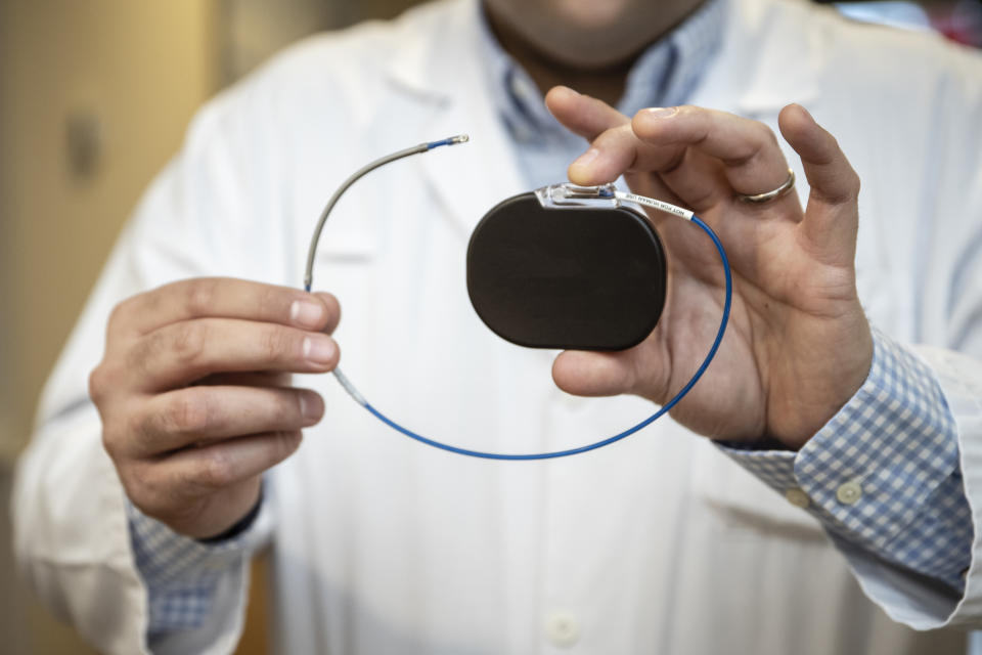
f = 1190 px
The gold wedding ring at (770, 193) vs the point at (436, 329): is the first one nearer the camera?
yes
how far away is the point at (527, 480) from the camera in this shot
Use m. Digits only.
0.63
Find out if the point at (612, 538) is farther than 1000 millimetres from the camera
no
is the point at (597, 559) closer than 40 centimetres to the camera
no
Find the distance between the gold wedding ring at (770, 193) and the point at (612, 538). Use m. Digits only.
0.24
